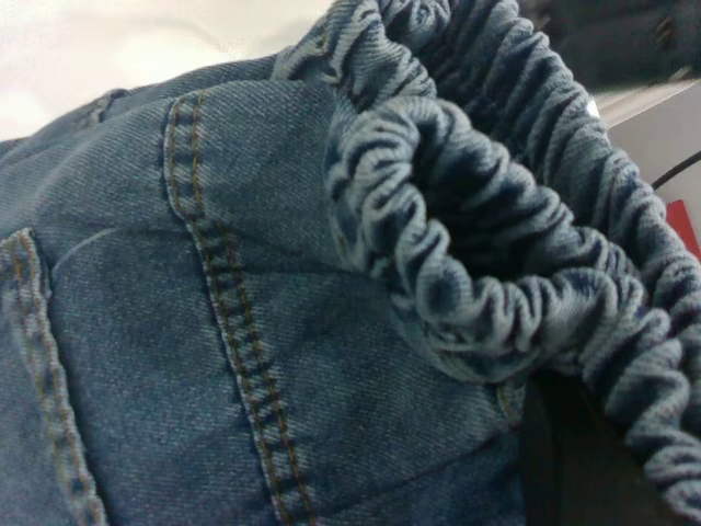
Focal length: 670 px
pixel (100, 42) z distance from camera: 397 millimeters
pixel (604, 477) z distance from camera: 91 millimeters
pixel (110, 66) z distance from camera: 396 millimeters
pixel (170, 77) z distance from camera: 420 millimeters
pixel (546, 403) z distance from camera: 113 millimeters
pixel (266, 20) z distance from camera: 488 millimeters
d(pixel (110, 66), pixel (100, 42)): 16 millimeters
